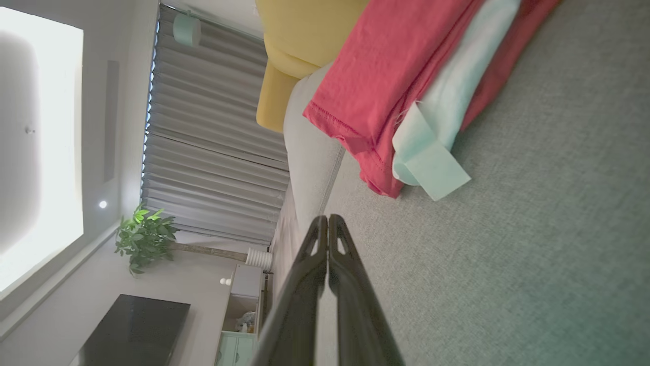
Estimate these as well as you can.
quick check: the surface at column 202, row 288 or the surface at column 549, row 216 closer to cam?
The surface at column 549, row 216.
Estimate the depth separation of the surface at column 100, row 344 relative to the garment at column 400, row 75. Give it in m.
Approx. 1.93 metres.
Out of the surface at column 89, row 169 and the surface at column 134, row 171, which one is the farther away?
The surface at column 134, row 171.
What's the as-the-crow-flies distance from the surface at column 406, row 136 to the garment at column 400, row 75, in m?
Approx. 0.04 metres.
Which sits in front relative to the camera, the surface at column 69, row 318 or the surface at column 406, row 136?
The surface at column 406, row 136.
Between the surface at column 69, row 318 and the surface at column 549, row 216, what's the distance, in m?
Approx. 3.54 metres.
